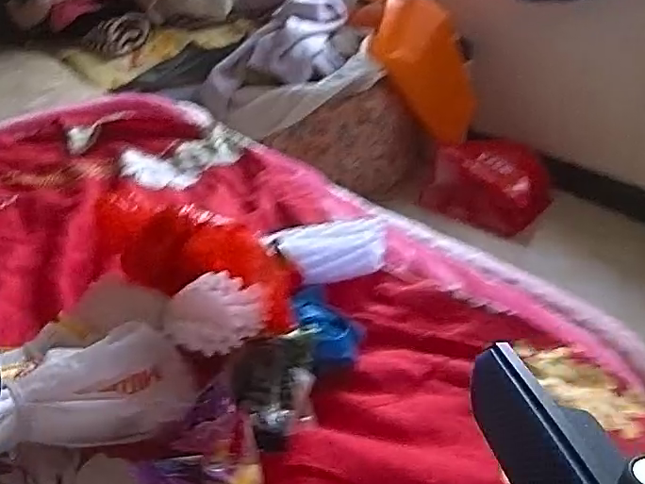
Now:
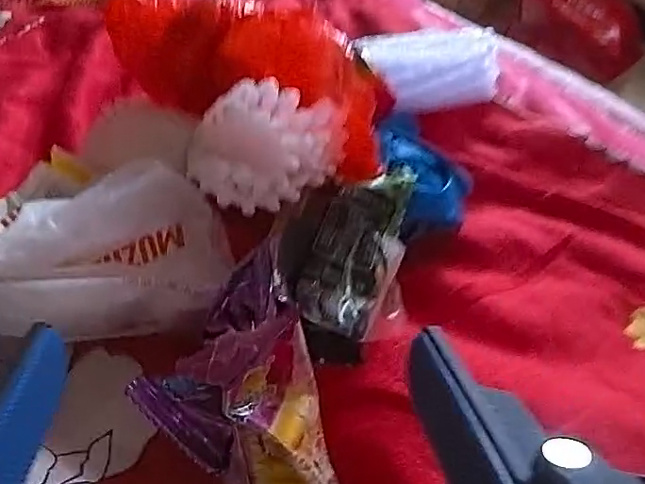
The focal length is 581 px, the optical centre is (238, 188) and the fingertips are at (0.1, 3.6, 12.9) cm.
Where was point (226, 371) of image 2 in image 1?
[204, 444]
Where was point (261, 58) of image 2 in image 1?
[214, 255]
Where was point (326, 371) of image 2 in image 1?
[264, 457]
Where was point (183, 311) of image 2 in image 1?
[162, 423]
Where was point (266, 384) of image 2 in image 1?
[228, 453]
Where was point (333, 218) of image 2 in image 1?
[263, 359]
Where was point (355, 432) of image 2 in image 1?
out of view
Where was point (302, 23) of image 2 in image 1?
[241, 233]
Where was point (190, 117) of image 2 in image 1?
[162, 293]
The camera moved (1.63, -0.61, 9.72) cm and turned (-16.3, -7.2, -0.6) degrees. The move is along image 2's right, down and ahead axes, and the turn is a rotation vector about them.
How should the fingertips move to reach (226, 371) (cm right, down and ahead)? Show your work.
Match in image 1: (204, 444)
Lens distortion: too large to triangulate
Estimated depth: about 13.9 cm
Right of the camera = (x - centre x) * depth / focal length = (226 - 238) * 13.9 / 581 = -0.3 cm
Down from the camera = (y - centre y) * depth / focal length = (371 - 188) * 13.9 / 581 = 4.4 cm
From the fingertips = (right, down, depth) - fingertips = (-0.3, 4.4, 13.9) - (0.1, 3.6, 12.9) = (-0.4, 0.8, 1.0) cm
Would closing now pinch that exact spot? maybe
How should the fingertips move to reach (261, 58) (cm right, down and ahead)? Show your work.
Match in image 1: (214, 255)
Lens distortion: too large to triangulate
Estimated depth: about 18.5 cm
Right of the camera = (x - centre x) * depth / focal length = (261 - 238) * 18.5 / 581 = 0.7 cm
Down from the camera = (y - centre y) * depth / focal length = (58 - 188) * 18.5 / 581 = -4.1 cm
From the fingertips = (right, down, depth) - fingertips = (0.7, -4.1, 18.5) - (0.1, 3.6, 12.9) = (0.6, -7.7, 5.6) cm
Would closing now pinch that exact spot? no
